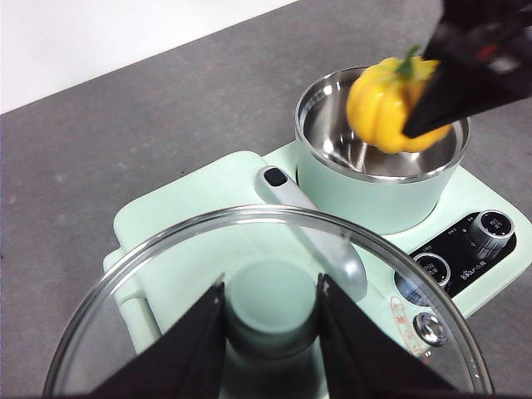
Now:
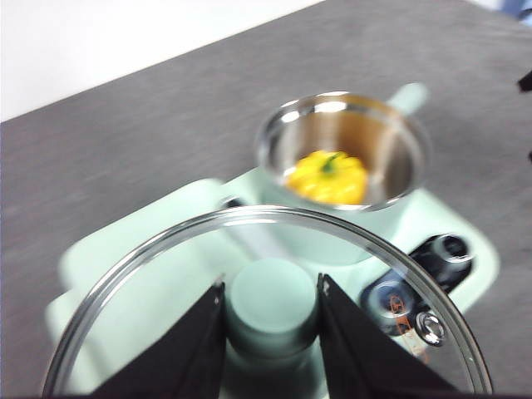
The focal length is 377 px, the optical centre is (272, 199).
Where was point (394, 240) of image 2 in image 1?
[431, 215]
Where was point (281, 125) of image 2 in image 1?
[318, 99]
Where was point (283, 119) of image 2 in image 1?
[320, 92]
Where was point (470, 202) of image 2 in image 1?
[509, 182]
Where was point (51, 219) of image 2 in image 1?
[97, 187]
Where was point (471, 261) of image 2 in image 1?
[510, 238]
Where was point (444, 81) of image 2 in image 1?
hidden
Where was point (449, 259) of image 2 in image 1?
[488, 236]
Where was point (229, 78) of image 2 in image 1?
[265, 55]
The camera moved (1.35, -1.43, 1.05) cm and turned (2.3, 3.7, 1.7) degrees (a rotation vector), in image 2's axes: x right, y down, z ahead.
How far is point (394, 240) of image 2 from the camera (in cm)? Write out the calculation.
Same point in image 1: (431, 215)
Lens distortion: small
Without the rotation = (431, 215) rotated by (-2.3, -3.7, -1.7) degrees = (404, 225)
Parallax in y = 225 - 240 = -15 px
Pixels from centre = 225 - 199 = 26 px
Depth = (focal length · move down - pixels from centre · move ahead) / parallax = (377 · (-1.43) - 26 · 1.05) / (-15) = (-539.11 - 27.3) / (-15) = -566.41 / (-15) = 37.8 cm
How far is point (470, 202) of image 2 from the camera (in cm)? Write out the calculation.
Same point in image 1: (509, 182)
Lens distortion: small
Without the rotation = (509, 182) rotated by (-2.3, -3.7, -1.7) degrees = (476, 191)
Parallax in y = 191 - 202 = -11 px
Pixels from centre = 191 - 199 = -8 px
Depth = (focal length · move down - pixels from centre · move ahead) / parallax = (377 · (-1.43) - (-8) · 1.05) / (-11) = (-539.11 - (-8.4)) / (-11) = -530.71 / (-11) = 48.2 cm
